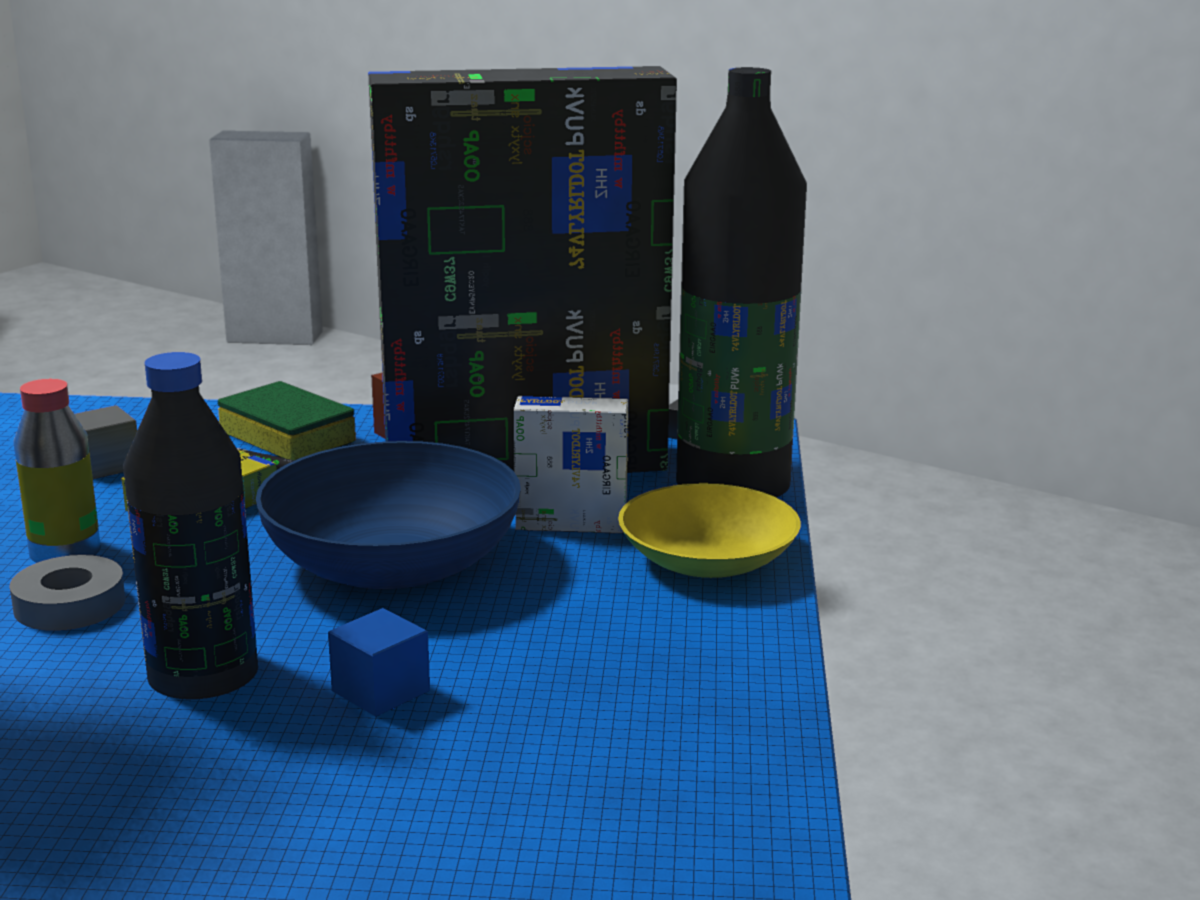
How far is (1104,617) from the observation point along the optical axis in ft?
9.435

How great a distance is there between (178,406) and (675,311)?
294.5 centimetres

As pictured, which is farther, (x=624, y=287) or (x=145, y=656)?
(x=624, y=287)

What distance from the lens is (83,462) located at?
42.35 inches

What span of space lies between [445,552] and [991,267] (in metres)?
2.513

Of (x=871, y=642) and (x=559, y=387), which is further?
(x=871, y=642)

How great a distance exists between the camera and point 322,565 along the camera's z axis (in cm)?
101.3

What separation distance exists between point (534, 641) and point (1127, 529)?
249.4 centimetres

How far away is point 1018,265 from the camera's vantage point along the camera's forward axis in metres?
3.277

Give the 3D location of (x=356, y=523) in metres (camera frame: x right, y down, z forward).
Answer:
(-0.173, 0.052, 1.133)

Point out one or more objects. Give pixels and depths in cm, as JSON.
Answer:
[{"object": "box", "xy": [571, 463], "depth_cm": 112.2}]

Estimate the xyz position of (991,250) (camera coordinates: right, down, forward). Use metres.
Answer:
(0.808, -0.412, 3.299)

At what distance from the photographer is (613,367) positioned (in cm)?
120.8

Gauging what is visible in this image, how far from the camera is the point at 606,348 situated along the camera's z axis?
1202mm

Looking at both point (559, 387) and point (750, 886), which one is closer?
point (750, 886)

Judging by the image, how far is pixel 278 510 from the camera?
1094mm

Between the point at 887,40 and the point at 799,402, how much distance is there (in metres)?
0.838

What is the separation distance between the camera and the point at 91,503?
1.091 m
